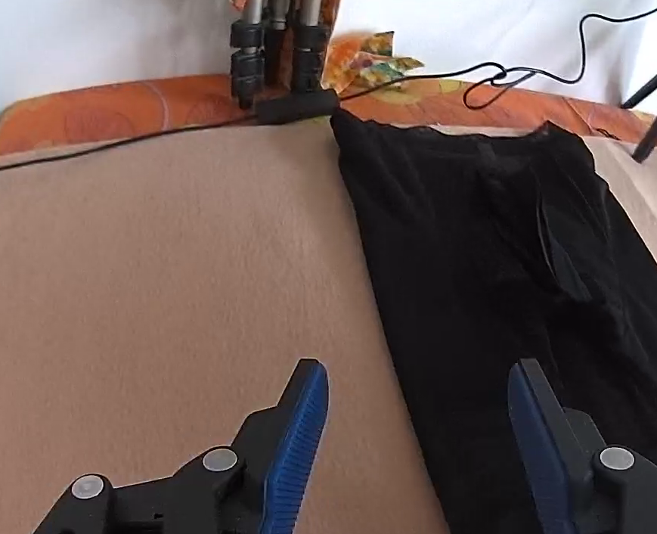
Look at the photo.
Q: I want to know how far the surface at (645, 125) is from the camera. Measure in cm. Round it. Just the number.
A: 48
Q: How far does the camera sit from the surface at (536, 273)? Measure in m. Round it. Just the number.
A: 0.26
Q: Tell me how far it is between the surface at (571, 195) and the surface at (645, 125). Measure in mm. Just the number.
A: 292
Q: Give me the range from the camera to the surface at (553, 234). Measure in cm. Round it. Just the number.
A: 31
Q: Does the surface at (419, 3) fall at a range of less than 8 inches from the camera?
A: no
